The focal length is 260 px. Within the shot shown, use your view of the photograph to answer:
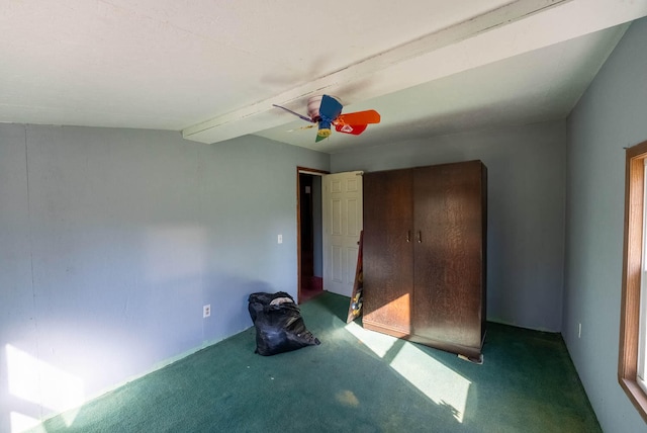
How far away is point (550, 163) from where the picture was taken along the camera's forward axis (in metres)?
2.68

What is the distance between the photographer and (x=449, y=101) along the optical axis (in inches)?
83.4

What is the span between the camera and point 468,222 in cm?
237

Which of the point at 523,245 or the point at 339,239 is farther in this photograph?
the point at 339,239

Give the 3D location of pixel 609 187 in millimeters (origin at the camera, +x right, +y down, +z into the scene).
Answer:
(1626, -164, 1504)

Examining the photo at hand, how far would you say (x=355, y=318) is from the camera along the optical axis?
320 cm

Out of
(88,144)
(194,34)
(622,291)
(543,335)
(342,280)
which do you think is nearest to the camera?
(194,34)

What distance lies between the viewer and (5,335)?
160cm

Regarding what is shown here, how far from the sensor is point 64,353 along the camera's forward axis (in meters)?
1.80

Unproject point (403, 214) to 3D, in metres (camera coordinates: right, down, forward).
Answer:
(0.82, -0.02, 2.68)

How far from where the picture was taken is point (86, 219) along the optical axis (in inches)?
74.3

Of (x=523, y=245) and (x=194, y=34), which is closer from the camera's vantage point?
(x=194, y=34)

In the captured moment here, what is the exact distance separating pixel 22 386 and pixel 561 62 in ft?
12.5

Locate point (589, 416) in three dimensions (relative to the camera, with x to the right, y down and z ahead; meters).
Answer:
(1.68, 1.26, 1.67)

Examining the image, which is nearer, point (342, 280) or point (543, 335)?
point (543, 335)

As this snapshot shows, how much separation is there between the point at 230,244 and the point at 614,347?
294cm

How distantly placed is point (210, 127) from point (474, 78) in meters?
1.90

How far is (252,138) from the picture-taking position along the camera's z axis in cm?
303

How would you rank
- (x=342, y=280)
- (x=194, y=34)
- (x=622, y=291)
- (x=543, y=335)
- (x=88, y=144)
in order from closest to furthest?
(x=194, y=34)
(x=622, y=291)
(x=88, y=144)
(x=543, y=335)
(x=342, y=280)

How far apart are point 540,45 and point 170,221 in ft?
8.67

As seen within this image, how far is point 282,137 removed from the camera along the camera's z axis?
3160 mm

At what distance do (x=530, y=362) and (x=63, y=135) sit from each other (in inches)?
156

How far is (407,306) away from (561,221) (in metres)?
1.77
